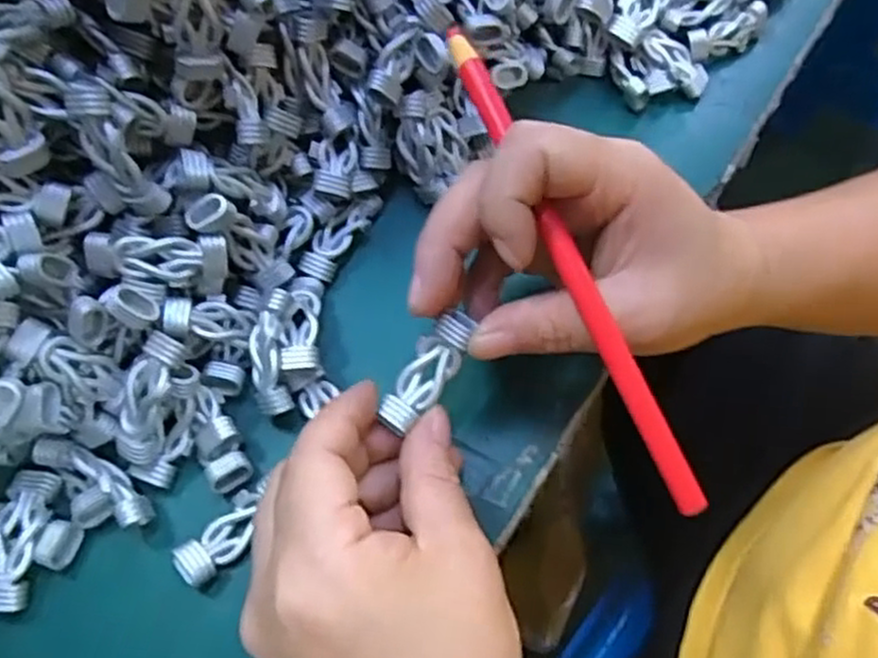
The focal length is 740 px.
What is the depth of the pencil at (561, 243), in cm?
23.4
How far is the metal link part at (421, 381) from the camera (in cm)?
24.9
